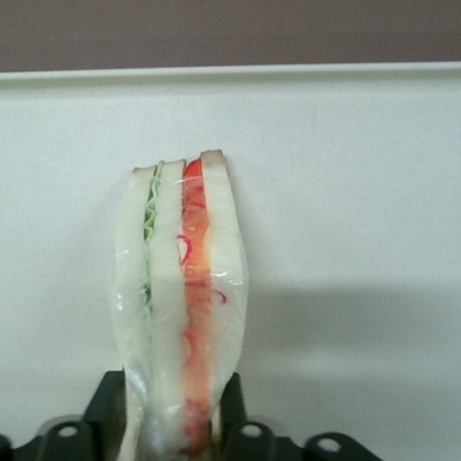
Operator: What direction, left or right, puts the gripper in line with the tray @ 409,200? Reply in plain English.
Robot: For alignment with the tray @ 409,200, the direction of travel is right.
Operator: Left/right offset of the sandwich @ 179,282 with respect to the end effector? Reply in plain English.
Robot: Lining my fingers up with the sandwich @ 179,282 takes a sideways move of 0.3 centimeters right.
Operator: how far in front of the tool tip is the tray @ 409,200, along the approach
Reply in plain English.
Robot: The approach-axis offset between the TCP and the tray @ 409,200 is 6.8 centimeters.
